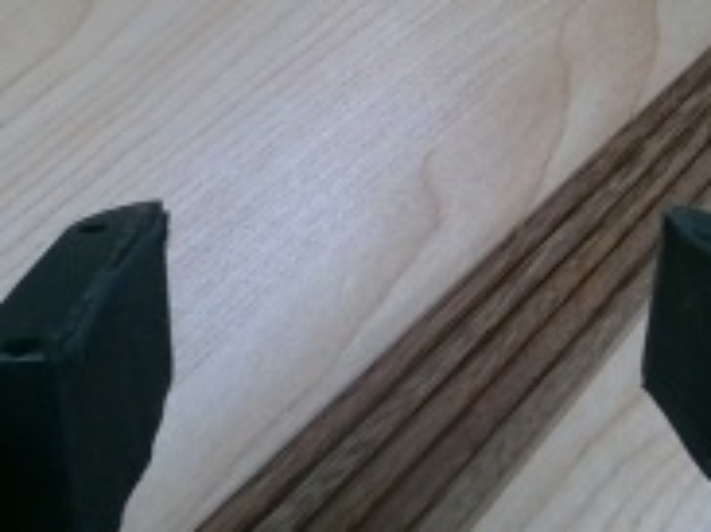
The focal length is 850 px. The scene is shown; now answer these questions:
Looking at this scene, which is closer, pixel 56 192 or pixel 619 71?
pixel 56 192

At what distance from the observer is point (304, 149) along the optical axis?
7.40 inches

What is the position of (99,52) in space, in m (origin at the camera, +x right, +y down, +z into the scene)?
(-0.061, -0.051, 0.195)

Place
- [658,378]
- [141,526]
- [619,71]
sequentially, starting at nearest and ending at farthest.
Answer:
[658,378] < [141,526] < [619,71]

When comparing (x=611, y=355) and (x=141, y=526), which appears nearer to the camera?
(x=141, y=526)

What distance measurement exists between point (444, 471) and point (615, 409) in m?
0.04

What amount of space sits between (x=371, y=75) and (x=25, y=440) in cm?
14.5

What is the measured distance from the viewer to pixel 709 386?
0.09m

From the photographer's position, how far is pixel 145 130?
0.611 feet

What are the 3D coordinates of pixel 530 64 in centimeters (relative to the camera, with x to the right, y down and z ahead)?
(4.2, -4.9, 20.5)

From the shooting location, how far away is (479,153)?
0.19 metres

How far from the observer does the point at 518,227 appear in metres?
0.18

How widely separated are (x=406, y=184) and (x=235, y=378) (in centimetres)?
5.7

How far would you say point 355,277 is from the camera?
175mm

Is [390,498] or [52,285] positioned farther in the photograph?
[390,498]

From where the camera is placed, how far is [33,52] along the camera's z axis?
19.3 cm

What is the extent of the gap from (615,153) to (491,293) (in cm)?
4.8

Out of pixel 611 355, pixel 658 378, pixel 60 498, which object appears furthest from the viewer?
pixel 611 355

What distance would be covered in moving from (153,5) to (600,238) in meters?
0.12

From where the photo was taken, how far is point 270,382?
16.4 cm

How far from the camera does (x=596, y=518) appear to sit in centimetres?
15.8

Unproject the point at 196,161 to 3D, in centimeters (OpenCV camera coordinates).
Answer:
(-3.5, -2.3, 18.4)
